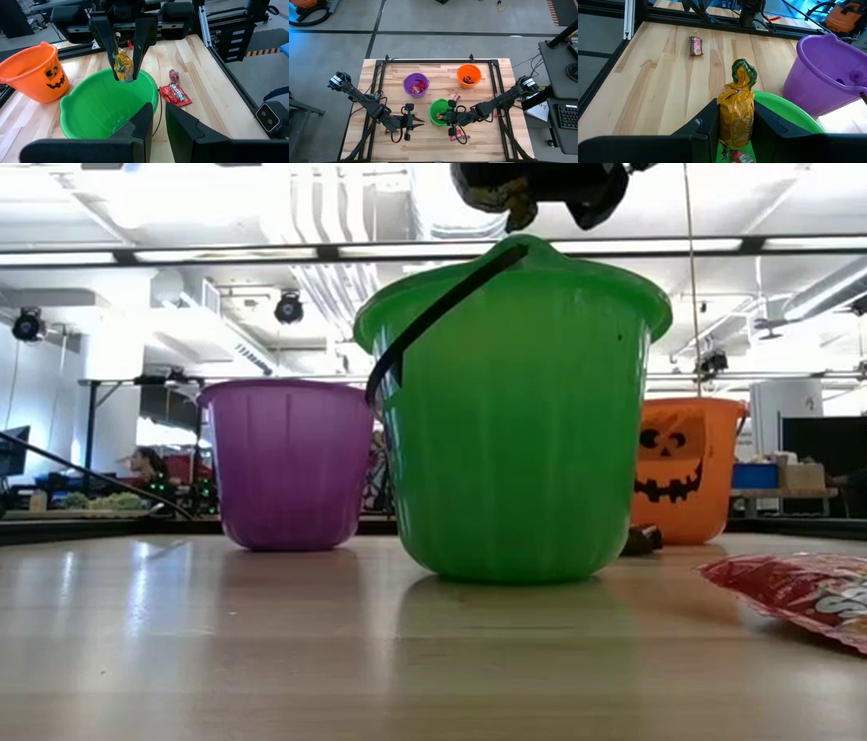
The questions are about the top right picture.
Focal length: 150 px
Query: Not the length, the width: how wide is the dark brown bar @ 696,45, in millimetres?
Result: 34 millimetres
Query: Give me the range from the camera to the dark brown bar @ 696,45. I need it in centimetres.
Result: 42.1 centimetres
